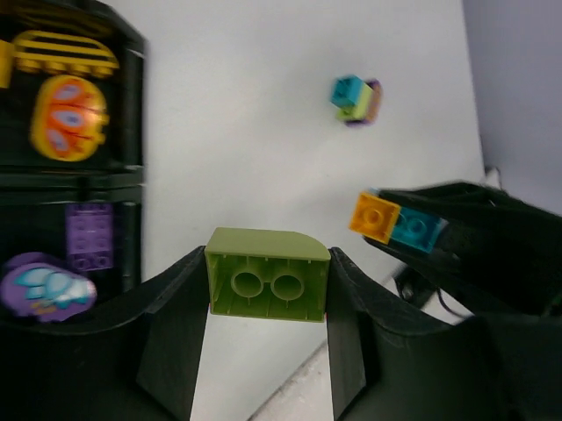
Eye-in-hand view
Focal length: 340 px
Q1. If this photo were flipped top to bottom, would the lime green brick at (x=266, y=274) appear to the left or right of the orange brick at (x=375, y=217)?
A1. left

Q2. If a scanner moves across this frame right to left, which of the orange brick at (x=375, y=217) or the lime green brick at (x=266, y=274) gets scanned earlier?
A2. the orange brick

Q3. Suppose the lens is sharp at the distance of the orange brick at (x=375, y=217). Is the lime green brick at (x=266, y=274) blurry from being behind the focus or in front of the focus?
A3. in front of the focus

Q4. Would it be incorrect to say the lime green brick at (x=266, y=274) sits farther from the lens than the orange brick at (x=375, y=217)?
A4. yes

